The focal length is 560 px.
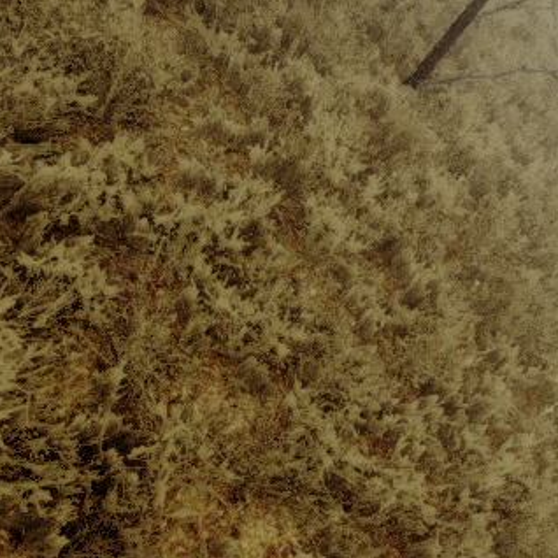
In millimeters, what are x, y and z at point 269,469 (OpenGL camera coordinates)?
(-43, -973, -2796)

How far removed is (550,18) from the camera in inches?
336

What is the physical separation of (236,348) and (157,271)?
0.74 meters

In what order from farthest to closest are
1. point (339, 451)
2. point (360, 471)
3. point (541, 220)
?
1. point (541, 220)
2. point (360, 471)
3. point (339, 451)

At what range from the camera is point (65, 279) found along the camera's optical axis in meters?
3.39

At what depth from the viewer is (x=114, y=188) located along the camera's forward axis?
353cm

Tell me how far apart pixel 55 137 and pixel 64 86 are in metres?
0.35

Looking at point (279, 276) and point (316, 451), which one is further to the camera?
point (279, 276)

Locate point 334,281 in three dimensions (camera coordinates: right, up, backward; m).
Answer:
(0.45, -0.04, -4.37)

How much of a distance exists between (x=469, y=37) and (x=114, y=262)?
546cm

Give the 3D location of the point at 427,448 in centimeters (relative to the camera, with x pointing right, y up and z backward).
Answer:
(106, -121, -379)

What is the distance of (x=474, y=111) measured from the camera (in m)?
5.81

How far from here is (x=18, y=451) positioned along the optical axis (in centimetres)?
262

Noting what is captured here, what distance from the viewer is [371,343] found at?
4.17 meters

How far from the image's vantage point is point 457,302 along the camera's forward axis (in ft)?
14.3

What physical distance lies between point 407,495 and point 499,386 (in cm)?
152

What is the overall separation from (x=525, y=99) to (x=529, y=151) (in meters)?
1.16

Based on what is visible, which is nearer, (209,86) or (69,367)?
(69,367)

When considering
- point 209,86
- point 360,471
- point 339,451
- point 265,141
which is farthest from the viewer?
point 209,86

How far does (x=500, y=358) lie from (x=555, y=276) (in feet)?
5.68

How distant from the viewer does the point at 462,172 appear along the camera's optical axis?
582cm

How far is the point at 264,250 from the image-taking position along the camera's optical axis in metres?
3.79
